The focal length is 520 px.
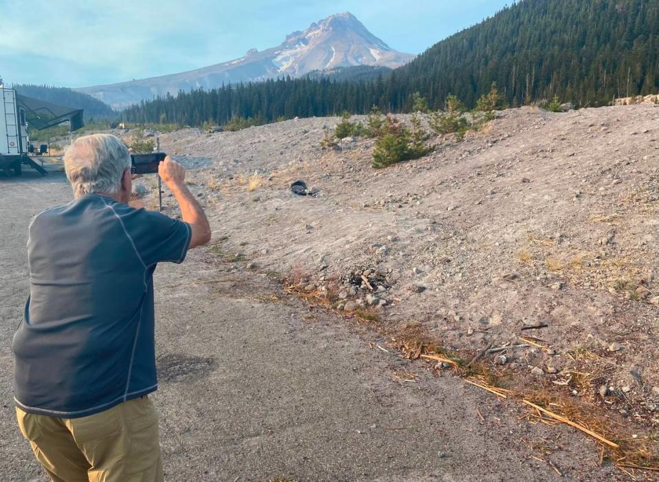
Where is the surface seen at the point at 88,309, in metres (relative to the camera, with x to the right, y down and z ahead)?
(-0.91, 0.26, 1.97)

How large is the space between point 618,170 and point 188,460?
7575mm

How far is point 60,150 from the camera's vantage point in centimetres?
3697

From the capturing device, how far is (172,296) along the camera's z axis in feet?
21.2

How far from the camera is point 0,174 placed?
21.9 meters

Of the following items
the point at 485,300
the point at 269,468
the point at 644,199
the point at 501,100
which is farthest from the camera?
the point at 501,100

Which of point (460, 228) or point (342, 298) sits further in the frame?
point (460, 228)

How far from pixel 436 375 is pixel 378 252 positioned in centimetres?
271

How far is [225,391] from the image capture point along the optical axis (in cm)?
403

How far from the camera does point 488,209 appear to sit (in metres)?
8.10

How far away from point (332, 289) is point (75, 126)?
2861 cm

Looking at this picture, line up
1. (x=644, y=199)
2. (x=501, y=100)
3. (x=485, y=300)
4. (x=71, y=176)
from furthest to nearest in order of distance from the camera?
(x=501, y=100) → (x=644, y=199) → (x=485, y=300) → (x=71, y=176)

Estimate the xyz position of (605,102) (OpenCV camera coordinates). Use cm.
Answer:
(1863, -934, 3509)

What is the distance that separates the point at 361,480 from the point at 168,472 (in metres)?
1.12

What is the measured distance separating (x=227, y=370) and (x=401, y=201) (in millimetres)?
6077

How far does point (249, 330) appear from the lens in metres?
5.32

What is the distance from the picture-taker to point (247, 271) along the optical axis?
24.9ft

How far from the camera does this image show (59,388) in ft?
6.39

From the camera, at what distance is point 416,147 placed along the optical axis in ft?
44.4

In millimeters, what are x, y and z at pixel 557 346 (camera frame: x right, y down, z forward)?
(1940, 894, 4414)

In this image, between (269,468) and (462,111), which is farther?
(462,111)

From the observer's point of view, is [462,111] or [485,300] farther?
[462,111]

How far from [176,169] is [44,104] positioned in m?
29.5
